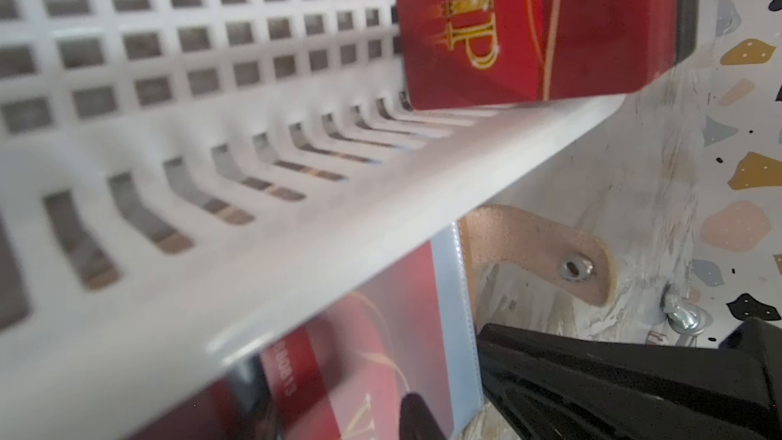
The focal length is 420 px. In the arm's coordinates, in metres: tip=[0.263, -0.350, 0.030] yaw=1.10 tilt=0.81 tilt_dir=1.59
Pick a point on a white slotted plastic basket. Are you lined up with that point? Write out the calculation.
White slotted plastic basket: at (90, 151)
Spot straight below the gripper: (326, 408)
Gap right in the picture ≈ -0.042 m
Gap up in the picture ≈ 0.058 m
Picture right, in the arm's axes = (cos(yaw), sin(yaw)) = (cos(1.10), sin(1.10)) = (0.454, 0.891)
Picture up, in the arm's axes = (-sin(yaw), cos(yaw)) = (-0.891, 0.454)
Move = gap right · picture right + gap up · picture up = -0.042 · (0.454, 0.891) + 0.058 · (-0.891, 0.454) = (-0.071, -0.011) m
Target = tip + move = (0.263, -0.350) + (-0.071, -0.011) = (0.192, -0.361) m
Distance to move = √((-0.071)² + (-0.011)²) = 0.072 m
Lined up (within 0.02 m)? 0.072 ≥ 0.02, so no
